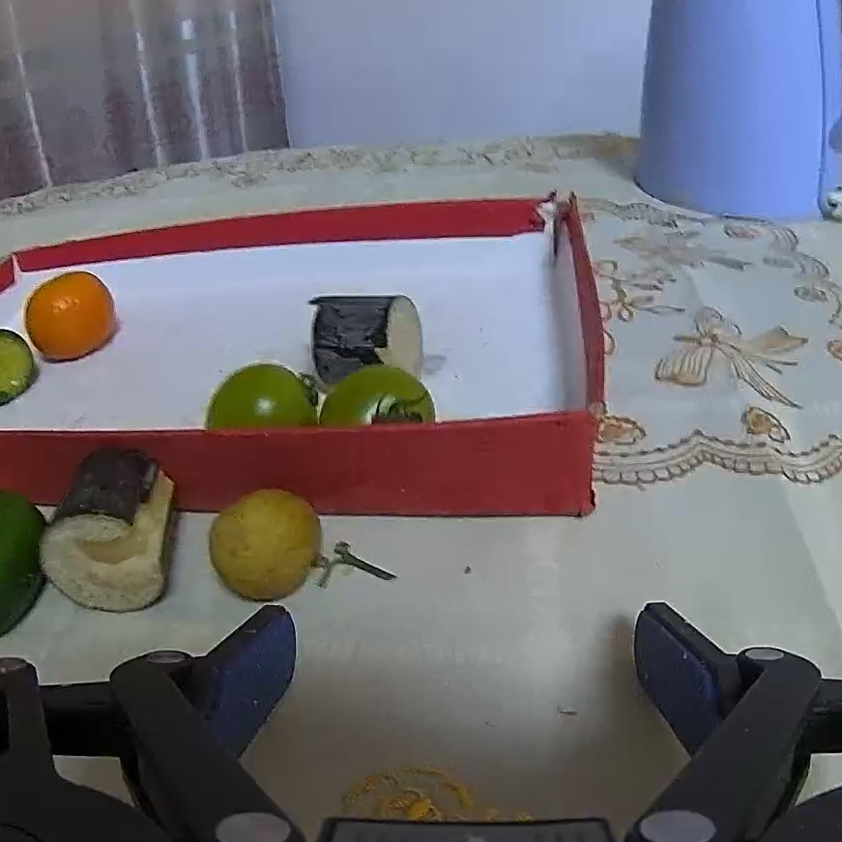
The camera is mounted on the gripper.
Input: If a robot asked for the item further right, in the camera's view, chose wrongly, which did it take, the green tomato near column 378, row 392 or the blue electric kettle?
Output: the green tomato
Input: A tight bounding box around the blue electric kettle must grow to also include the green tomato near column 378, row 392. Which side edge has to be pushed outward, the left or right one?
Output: left
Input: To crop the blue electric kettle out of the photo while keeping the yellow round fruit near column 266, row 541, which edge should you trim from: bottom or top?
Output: top
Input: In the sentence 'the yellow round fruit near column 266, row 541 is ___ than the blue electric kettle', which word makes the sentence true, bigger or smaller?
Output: smaller
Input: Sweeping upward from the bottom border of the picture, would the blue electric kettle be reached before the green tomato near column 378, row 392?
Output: no
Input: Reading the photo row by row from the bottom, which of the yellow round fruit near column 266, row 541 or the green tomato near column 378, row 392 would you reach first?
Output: the yellow round fruit
